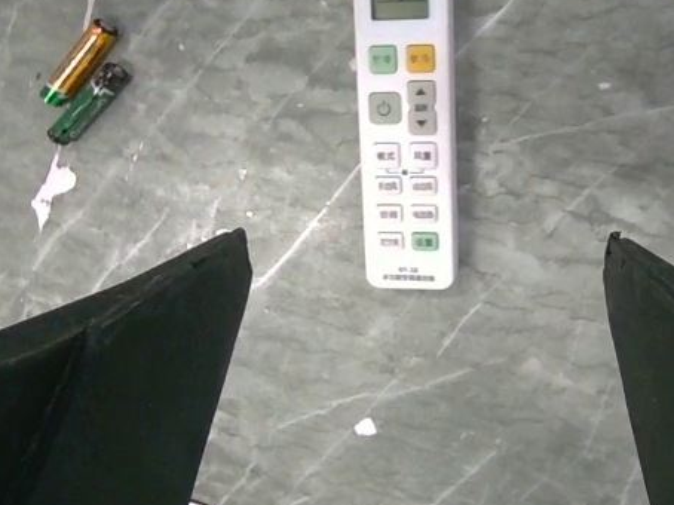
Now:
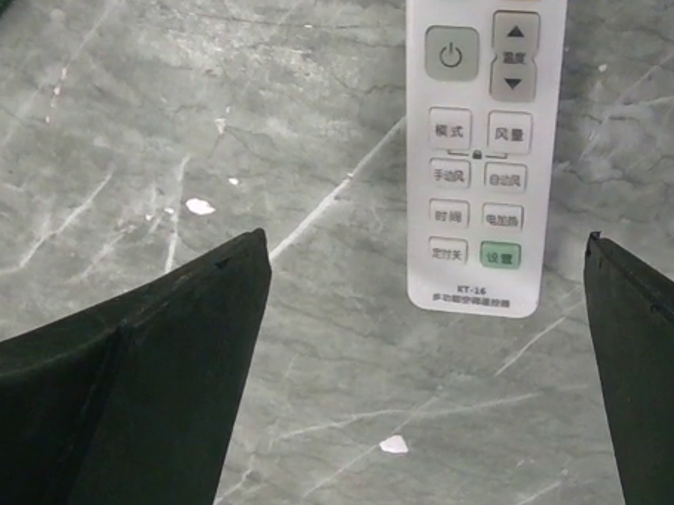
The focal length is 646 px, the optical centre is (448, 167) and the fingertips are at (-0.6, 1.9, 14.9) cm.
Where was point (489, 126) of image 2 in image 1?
[410, 152]
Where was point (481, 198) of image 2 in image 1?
[409, 201]
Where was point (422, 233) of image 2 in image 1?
[373, 230]
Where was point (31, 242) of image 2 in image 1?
[103, 272]
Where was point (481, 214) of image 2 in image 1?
[410, 212]
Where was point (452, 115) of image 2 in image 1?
[387, 146]
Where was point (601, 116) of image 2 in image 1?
[488, 151]
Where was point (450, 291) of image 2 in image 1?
[394, 272]
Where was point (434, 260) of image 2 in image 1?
[381, 248]
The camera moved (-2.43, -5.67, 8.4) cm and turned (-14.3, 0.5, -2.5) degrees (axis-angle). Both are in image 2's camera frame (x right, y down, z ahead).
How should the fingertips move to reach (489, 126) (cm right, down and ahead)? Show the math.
Match in image 1: (410, 152)
Lens distortion: small
With the camera's turn undone = (410, 152) rotated by (14.3, -0.5, 2.5) degrees = (407, -16)
Shift in y = -16 - 126 = -142 px
Pixels from centre = -16 - 167 = -183 px
Depth = (focal length * move down - pixels from centre * move ahead) / shift = (646 * (-5.67) - (-183) * 8.4) / (-142) = (-3662.82 - (-1537.2)) / (-142) = -2125.62 / (-142) = 15.0 cm
Right of the camera = (x - centre x) * depth / focal length = (489 - 448) * 15.0 / 646 = 1.0 cm
Down from the camera = (y - centre y) * depth / focal length = (126 - 167) * 15.0 / 646 = -1.0 cm
Offset = (right, down, depth) - fingertips = (1.0, -1.0, 15.0) - (-0.6, 1.9, 14.9) = (1.6, -2.9, 0.1) cm
If I closed now, would that point be between the fingertips? no
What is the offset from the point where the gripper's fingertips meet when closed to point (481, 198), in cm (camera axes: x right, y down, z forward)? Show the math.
Match in image 1: (409, 201)
Lens distortion: small
With the camera's turn undone = (409, 201) rotated by (14.3, -0.5, 2.5) degrees = (405, 36)
Shift in y = 36 - 198 = -162 px
Pixels from centre = 36 - 167 = -131 px
Depth = (focal length * move down - pixels from centre * move ahead) / shift = (646 * (-5.67) - (-131) * 8.4) / (-162) = (-3662.82 - (-1100.4)) / (-162) = -2562.42 / (-162) = 15.8 cm
Right of the camera = (x - centre x) * depth / focal length = (481 - 448) * 15.8 / 646 = 0.8 cm
Down from the camera = (y - centre y) * depth / focal length = (198 - 167) * 15.8 / 646 = 0.8 cm
Offset = (right, down, depth) - fingertips = (0.8, 0.8, 15.8) - (-0.6, 1.9, 14.9) = (1.4, -1.1, 0.9) cm
If I closed now, would that point be between the fingertips? maybe
